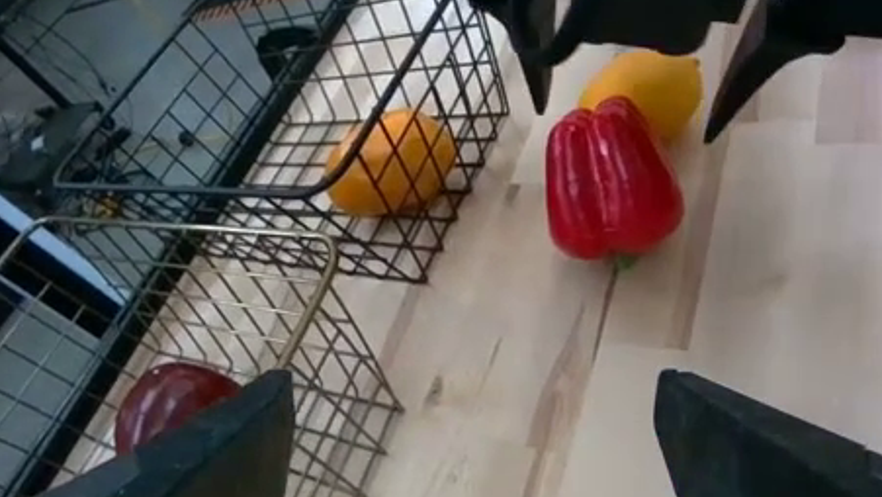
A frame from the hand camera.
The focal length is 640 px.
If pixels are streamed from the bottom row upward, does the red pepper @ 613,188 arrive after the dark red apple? yes
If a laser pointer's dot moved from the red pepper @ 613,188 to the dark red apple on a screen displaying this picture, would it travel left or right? left
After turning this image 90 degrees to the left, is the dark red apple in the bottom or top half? bottom
